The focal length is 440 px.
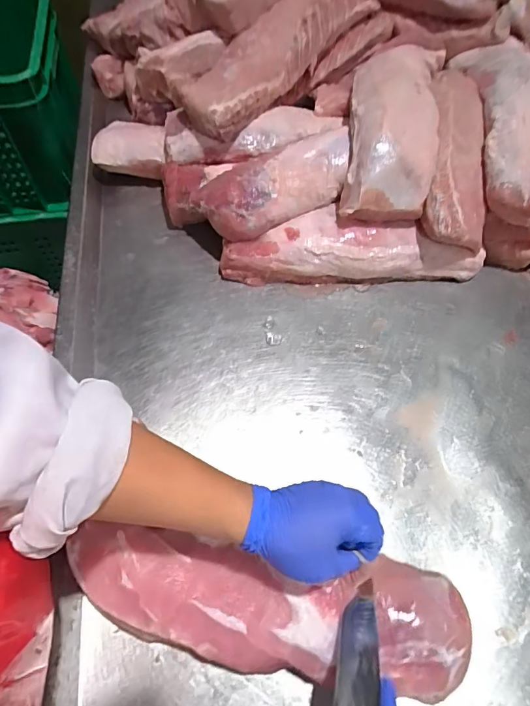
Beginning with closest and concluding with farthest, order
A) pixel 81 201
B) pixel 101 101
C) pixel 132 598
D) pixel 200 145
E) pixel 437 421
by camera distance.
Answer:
1. pixel 132 598
2. pixel 437 421
3. pixel 200 145
4. pixel 81 201
5. pixel 101 101

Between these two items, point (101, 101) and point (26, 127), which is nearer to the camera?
point (26, 127)

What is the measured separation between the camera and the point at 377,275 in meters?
0.70

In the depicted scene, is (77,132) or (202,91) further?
(77,132)

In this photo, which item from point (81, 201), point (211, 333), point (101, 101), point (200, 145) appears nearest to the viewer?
point (211, 333)

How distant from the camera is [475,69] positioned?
2.518ft

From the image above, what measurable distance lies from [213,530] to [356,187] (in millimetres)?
527

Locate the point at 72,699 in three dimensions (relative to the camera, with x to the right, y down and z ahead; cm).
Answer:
(-18.1, 32.4, 40.8)

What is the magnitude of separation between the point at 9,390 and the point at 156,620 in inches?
10.26

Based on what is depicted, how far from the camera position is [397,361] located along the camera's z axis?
2.084ft

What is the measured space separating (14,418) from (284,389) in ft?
1.22

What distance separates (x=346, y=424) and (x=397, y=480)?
0.304 ft

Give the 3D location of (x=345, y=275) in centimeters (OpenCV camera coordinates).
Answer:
(12.9, -12.5, 69.6)

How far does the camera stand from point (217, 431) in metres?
0.57

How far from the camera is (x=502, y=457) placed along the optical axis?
0.56 meters

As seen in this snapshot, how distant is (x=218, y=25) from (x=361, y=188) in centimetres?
38.9

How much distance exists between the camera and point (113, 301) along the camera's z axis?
2.206ft

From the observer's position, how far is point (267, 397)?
599 millimetres

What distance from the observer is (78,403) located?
0.32 m

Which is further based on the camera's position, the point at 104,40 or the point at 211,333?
the point at 104,40

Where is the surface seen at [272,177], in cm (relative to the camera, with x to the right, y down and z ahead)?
(1.1, -26.9, 66.7)

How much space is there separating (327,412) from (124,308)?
343 millimetres

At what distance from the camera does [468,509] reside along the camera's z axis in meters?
0.52
